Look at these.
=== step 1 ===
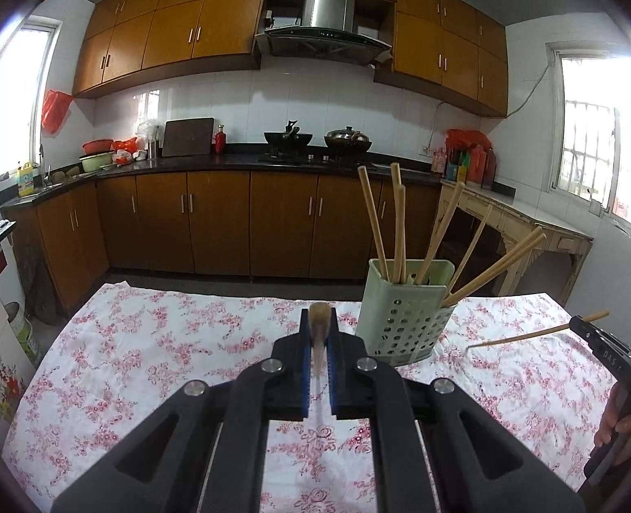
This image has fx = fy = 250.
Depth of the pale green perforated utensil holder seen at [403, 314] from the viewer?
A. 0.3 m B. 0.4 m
A.
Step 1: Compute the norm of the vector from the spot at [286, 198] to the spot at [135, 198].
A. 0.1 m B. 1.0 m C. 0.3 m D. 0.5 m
B.
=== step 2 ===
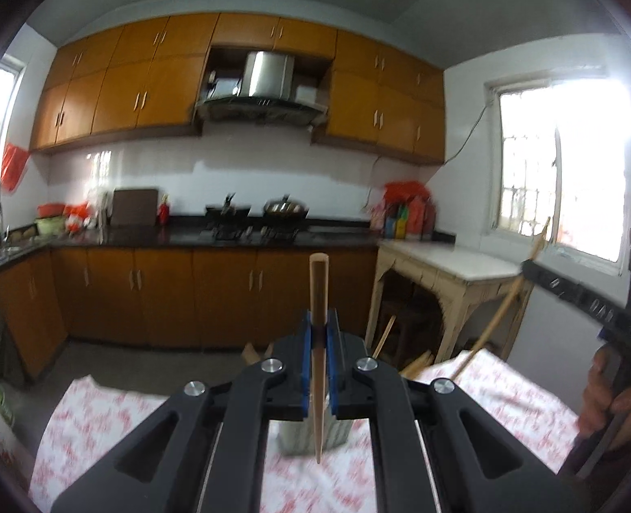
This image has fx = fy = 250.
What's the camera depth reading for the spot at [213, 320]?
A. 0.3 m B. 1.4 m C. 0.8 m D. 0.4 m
B.
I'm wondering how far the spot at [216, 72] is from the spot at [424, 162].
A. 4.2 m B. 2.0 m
B.
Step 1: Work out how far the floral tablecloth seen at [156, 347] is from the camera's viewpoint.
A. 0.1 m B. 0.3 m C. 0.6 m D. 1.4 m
B.
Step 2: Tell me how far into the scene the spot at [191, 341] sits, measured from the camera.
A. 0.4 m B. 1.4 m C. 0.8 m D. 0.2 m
B.
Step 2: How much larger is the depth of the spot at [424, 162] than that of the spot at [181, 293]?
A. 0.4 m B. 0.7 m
B.
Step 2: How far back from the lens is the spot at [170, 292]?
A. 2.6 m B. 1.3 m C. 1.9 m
B.
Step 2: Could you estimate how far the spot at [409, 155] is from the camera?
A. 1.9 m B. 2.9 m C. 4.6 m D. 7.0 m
A.
